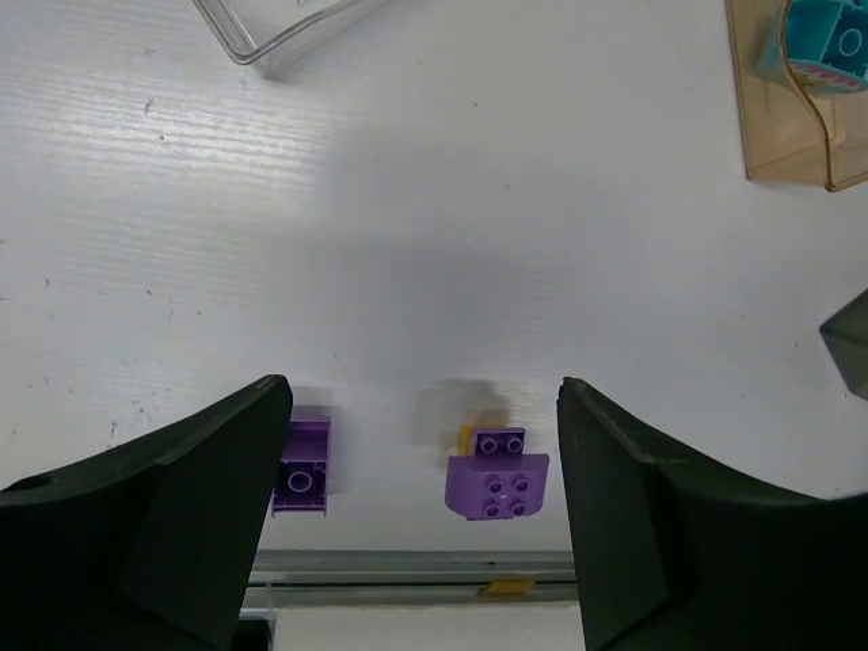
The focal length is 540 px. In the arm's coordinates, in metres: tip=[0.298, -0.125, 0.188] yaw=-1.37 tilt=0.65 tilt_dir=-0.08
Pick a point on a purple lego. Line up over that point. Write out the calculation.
Purple lego: at (303, 475)
Spot straight below the gripper: (365, 282)
Gap right in the image ≈ -0.042 m
Gap up in the image ≈ -0.106 m
Image right, in the arm's axes = (cos(yaw), sin(yaw)) = (cos(-1.37), sin(-1.37)) = (0.199, -0.980)
Image up, in the arm's axes = (-sin(yaw), cos(yaw)) = (0.980, 0.199)
Move = gap right × image right + gap up × image up = -0.042 × (0.199, -0.980) + (-0.106) × (0.980, 0.199) = (-0.112, 0.020) m
New position = tip + move = (0.298, -0.125) + (-0.112, 0.020) = (0.186, -0.105) m
Length of the move = √((-0.112)² + 0.020²) = 0.114 m
Lined up before moving (within 0.02 m)? 0.114 ≥ 0.02, so no
